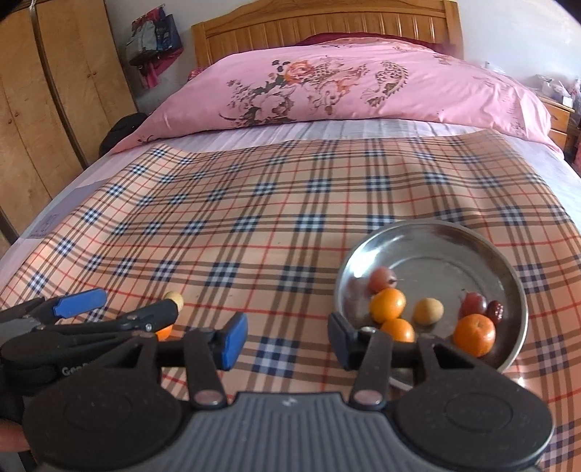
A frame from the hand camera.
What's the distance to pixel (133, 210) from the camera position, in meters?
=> Maybe 0.540 m.
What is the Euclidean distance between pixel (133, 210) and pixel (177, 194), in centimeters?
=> They're about 11.3 cm apart.
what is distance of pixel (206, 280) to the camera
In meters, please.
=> The depth is 0.343 m.
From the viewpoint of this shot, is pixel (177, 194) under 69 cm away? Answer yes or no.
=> yes
